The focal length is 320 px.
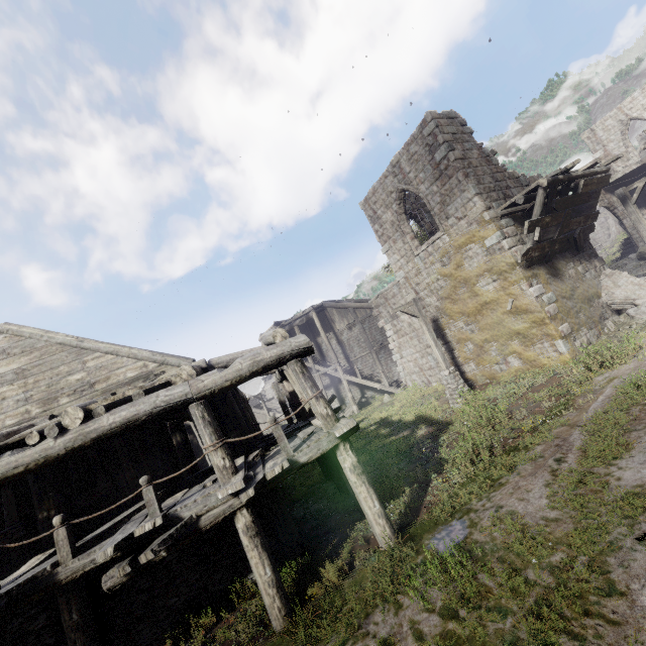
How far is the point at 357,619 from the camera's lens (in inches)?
201

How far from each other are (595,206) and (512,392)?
366 inches

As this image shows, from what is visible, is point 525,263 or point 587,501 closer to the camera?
point 587,501

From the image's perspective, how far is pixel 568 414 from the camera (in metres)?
8.20

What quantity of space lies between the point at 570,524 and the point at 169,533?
6.64 m

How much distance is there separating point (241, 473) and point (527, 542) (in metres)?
5.07

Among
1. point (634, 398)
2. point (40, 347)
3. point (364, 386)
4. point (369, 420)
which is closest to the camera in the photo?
point (634, 398)

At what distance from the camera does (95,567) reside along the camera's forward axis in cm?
580

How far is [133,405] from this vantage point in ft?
22.7

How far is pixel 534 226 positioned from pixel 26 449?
51.7 ft

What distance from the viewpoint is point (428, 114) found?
1327 cm

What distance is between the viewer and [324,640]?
5016 mm

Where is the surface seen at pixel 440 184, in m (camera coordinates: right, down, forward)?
(5.04, -5.95, 13.84)

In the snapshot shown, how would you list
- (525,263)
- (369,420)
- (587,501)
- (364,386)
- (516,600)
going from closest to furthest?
1. (516,600)
2. (587,501)
3. (525,263)
4. (369,420)
5. (364,386)

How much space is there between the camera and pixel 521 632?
3.76 meters

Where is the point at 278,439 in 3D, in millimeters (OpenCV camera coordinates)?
(-971, 2520, 6980)

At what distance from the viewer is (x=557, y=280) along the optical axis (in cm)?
1291

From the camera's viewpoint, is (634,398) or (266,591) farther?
(634,398)

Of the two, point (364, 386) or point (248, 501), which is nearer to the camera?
point (248, 501)

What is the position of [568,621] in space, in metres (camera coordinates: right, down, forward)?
(2.76, 3.35, 3.62)

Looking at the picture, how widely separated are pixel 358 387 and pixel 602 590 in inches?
1009

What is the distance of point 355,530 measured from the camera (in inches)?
319

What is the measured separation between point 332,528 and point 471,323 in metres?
10.3
